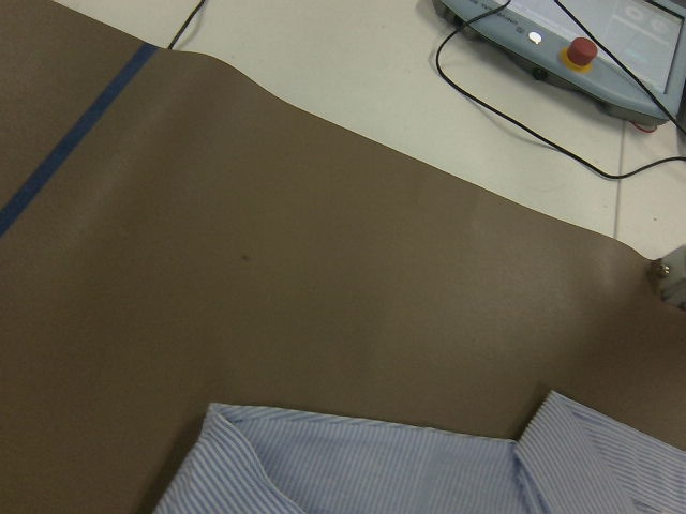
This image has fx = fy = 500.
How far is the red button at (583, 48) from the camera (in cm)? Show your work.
Physical size ≈ 3.0 cm
Opposite edges: (572, 61), (591, 40)
Size in pixels = √((591 − 572)² + (61 − 40)²) = 28 px
Distance from the camera = focal length × physical size ÷ size in pixels = 500 × 3.0 ÷ 28 = 53.6 cm
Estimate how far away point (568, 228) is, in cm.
33.4
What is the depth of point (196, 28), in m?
0.495
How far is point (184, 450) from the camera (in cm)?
22.9
